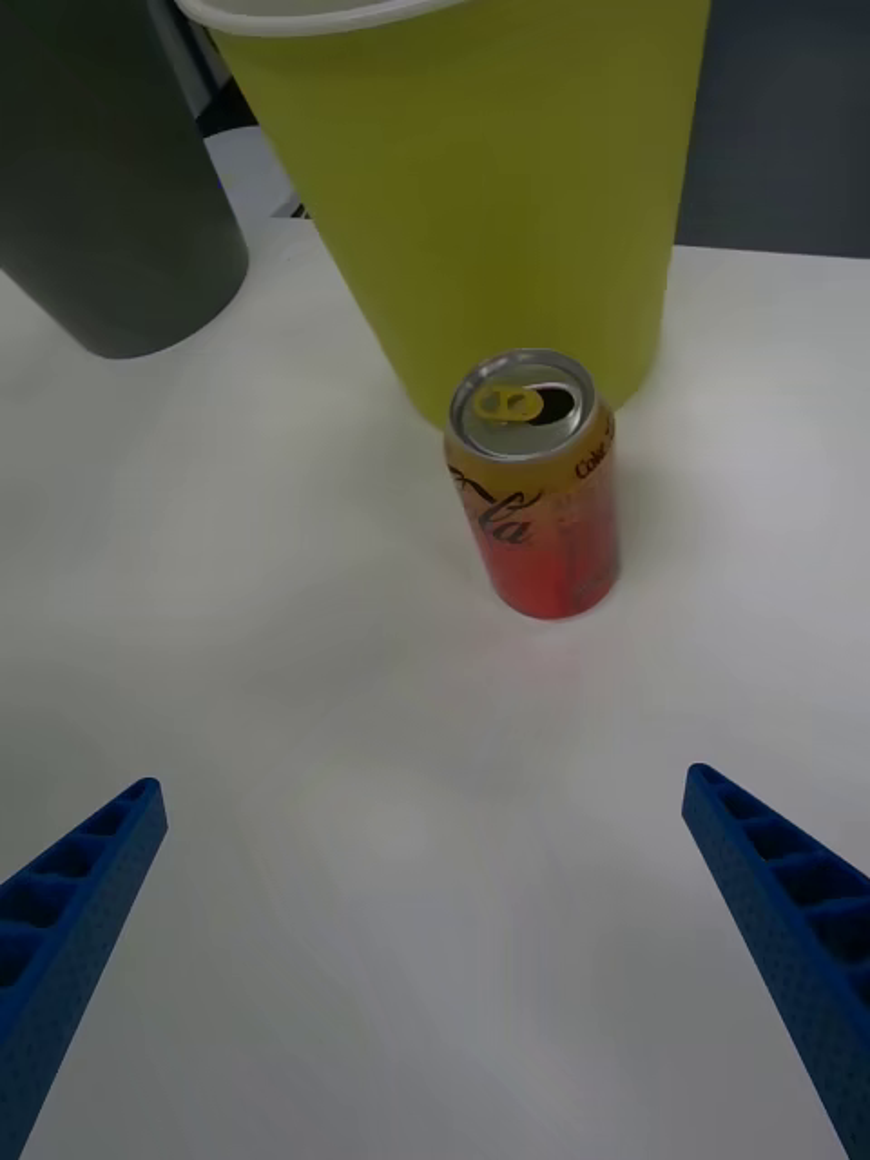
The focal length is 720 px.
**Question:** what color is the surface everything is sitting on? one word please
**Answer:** white

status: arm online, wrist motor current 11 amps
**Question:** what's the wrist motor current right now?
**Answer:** 11 amps

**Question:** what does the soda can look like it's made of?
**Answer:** metal, probably aluminum

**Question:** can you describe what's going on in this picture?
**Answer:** a small red and gold soda can stands on a white surface, right in front of a big yellow-green container with a pale rim. there's a dark grey-green container off to the left. two blue gripper fingers reach in from the bottom corners, spread open with nothing between them.

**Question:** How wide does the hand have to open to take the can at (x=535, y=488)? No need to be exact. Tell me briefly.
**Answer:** About 6 cm across.

